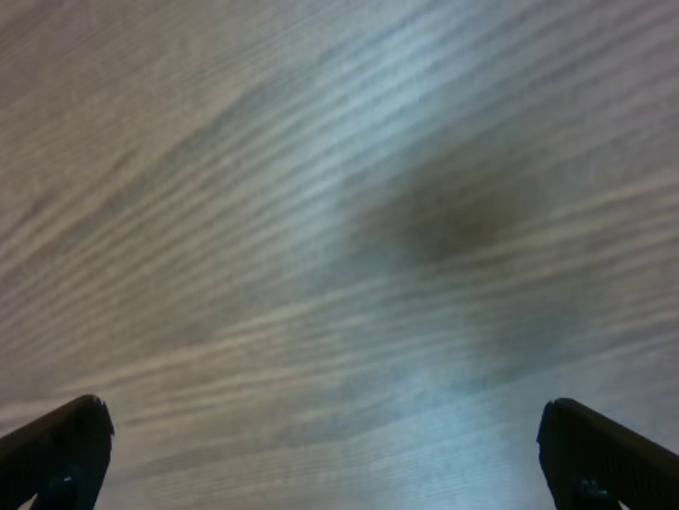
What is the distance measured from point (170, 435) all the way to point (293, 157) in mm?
206

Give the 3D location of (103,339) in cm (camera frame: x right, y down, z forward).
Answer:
(-15.6, 5.6, 29.8)

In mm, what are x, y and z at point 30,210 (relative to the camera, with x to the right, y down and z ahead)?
(-197, -28, 284)

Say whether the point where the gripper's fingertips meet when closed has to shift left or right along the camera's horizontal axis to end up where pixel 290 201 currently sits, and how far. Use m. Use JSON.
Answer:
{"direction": "left", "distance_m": 0.024}

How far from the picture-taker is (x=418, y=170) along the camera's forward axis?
0.778 feet

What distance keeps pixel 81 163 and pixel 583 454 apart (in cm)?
28.8

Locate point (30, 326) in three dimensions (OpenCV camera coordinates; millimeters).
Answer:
(-213, 49, 307)

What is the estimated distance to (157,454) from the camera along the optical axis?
0.314 metres

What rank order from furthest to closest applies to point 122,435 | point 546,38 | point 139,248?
point 122,435 > point 139,248 > point 546,38

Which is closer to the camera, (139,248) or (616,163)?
(616,163)

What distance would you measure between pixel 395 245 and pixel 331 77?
0.093m

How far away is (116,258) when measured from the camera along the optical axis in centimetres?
28.2

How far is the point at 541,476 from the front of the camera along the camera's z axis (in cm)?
26.7

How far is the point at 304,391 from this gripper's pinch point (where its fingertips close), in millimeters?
193

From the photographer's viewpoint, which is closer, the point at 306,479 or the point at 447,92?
the point at 447,92

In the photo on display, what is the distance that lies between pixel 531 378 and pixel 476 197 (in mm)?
105

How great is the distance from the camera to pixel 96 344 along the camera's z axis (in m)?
0.301

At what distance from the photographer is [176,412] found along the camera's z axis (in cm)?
30.2

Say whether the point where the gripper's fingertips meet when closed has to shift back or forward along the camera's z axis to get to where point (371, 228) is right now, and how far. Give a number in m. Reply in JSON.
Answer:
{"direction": "forward", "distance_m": 0.154}

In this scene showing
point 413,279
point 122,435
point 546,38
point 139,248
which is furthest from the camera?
point 122,435

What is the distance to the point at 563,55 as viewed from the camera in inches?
8.40

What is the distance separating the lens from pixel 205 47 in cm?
24.1

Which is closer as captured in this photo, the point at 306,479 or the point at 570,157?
the point at 570,157

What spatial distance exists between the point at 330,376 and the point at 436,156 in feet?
0.459

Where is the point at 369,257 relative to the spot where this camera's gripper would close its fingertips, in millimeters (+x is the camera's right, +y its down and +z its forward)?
(20, -33, 158)

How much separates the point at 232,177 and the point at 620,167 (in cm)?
19.6

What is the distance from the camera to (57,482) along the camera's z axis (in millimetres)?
77
